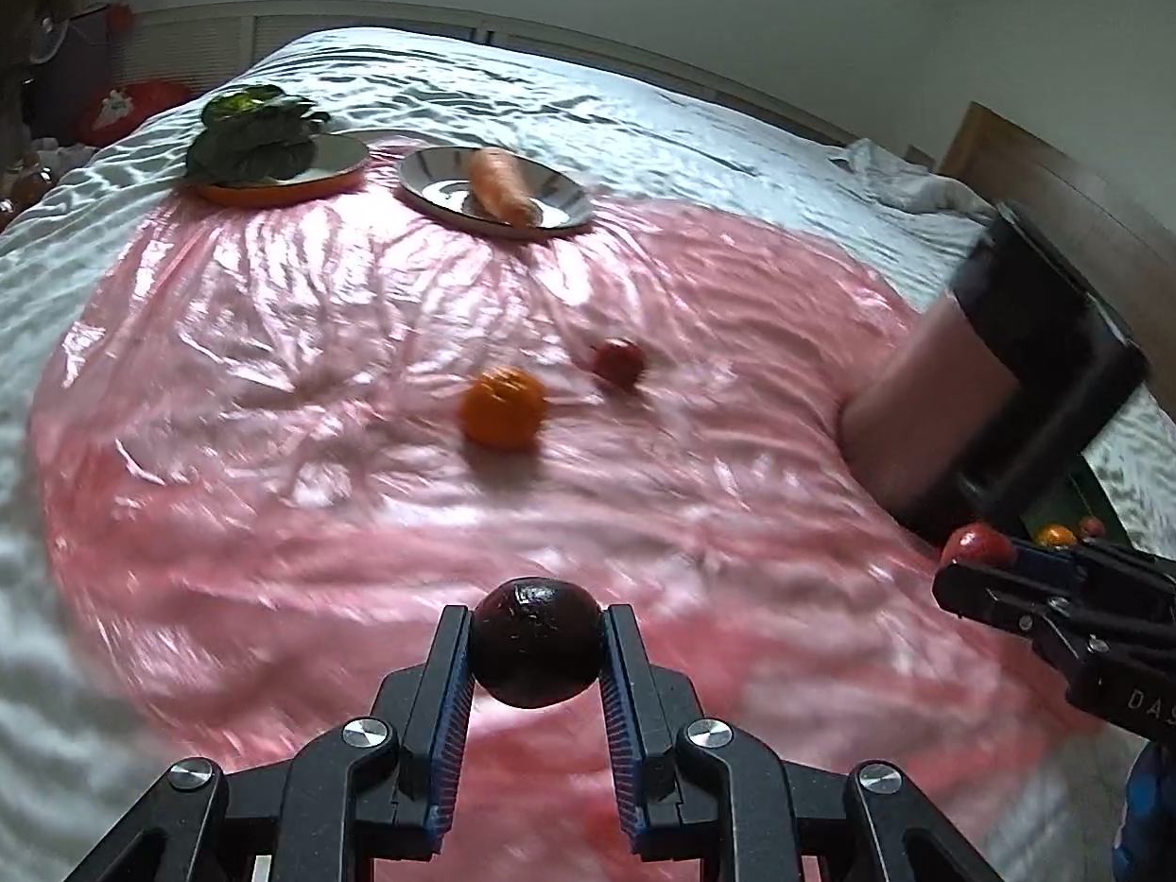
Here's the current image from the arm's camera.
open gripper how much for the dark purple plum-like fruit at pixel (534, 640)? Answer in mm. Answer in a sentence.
To grasp the dark purple plum-like fruit at pixel (534, 640), the gripper must open about 25 mm.
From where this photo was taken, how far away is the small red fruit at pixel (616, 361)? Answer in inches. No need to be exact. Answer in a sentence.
From the lens, the small red fruit at pixel (616, 361) is about 13 in away.
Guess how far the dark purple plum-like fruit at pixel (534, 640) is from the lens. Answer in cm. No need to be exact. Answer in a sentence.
In camera coordinates, the dark purple plum-like fruit at pixel (534, 640) has a depth of 10 cm.
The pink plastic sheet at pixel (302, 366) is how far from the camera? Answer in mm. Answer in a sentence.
In camera coordinates, the pink plastic sheet at pixel (302, 366) has a depth of 287 mm.
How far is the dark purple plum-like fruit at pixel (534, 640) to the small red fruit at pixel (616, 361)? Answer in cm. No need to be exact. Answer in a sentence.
The direct distance between the dark purple plum-like fruit at pixel (534, 640) and the small red fruit at pixel (616, 361) works out to 26 cm.
